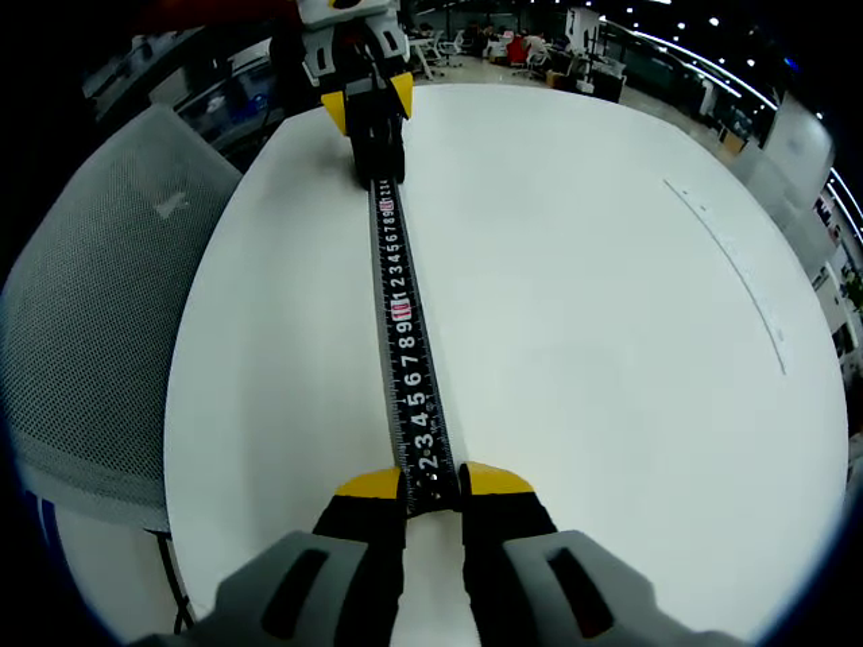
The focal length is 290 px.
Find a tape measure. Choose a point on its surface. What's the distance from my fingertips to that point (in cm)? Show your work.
Where the fingertips would meet: pixel (443, 463), depth ≈ 12.5 cm
Tape measure: pixel (418, 425), depth ≈ 12.1 cm
Ahead = object depth − fingertip depth = 12.1 − 12.5 = -0.4 cm
Right of the fingertips ≈ -1.1 cm
Down from the fingertips ≈ -2.1 cm
Straight-line distance = √(ahead² + right² + down²) = √((-0.4)² + (-1.1)² + (-2.1)²) = 2.4 cm
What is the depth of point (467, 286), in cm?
17.7
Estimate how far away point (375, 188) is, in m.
0.216
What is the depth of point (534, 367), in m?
0.150
